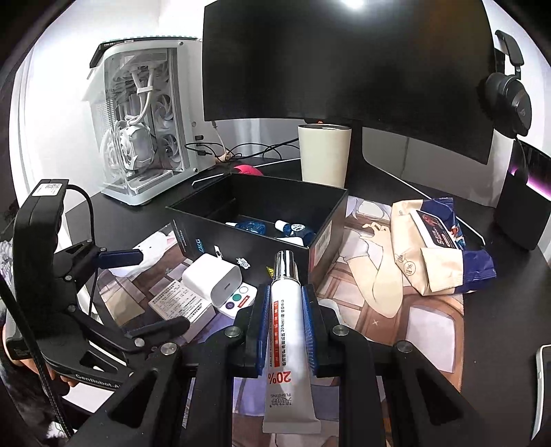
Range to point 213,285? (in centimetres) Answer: The camera is 17.0 centimeters from point 213,285.
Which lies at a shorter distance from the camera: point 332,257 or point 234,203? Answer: The closer one is point 332,257.
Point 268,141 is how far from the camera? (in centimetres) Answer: Roughly 64.7 centimeters.
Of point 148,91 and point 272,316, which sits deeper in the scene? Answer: Point 148,91 is further away.
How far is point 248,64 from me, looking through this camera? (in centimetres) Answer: It's about 31.8 centimeters away.
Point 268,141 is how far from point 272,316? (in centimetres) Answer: That's roughly 65.8 centimeters.
